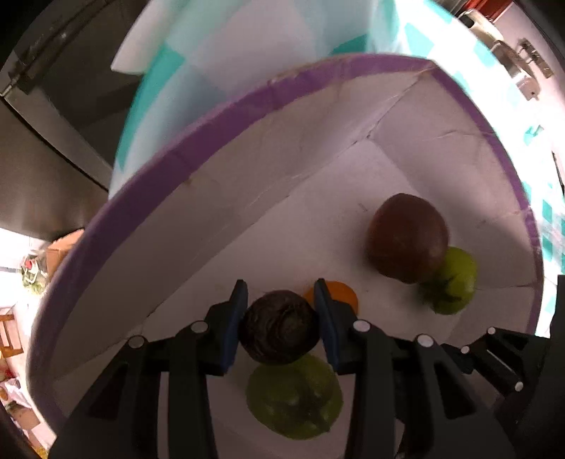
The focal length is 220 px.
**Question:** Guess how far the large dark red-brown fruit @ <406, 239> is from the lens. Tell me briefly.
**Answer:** 12.0 centimetres or so.

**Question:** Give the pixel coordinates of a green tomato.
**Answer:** <295, 397>

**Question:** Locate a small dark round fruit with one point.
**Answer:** <279, 327>

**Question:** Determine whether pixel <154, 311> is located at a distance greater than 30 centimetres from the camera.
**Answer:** nope

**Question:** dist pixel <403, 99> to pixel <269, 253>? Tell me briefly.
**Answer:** 17.2 centimetres or so.

